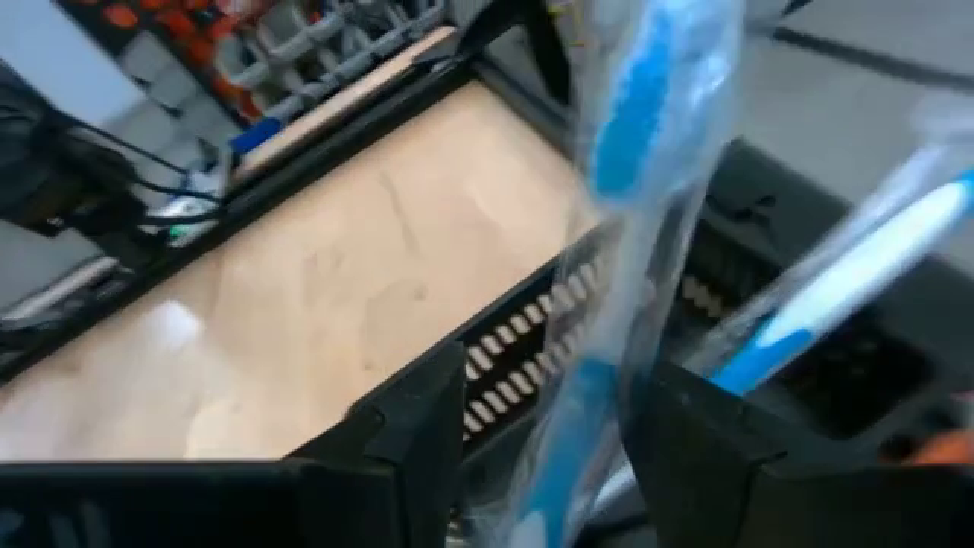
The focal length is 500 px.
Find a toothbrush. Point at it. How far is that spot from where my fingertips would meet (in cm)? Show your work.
Where the fingertips would meet: at (537, 361), depth: about 10.9 cm
Toothbrush: at (891, 250), depth: about 12.6 cm
Forward = object depth - fingertip depth = 12.6 - 10.9 = 1.7 cm
Right of the fingertips: about 9.3 cm
Down from the fingertips: about -2.5 cm
Total distance = sqrt(forward^2 + right^2 + down^2) = sqrt(1.7^2 + 9.3^2 + (-2.5)^2) = 9.8 cm
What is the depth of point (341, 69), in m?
1.900
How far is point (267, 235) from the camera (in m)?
0.447
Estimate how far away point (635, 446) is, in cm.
9.3
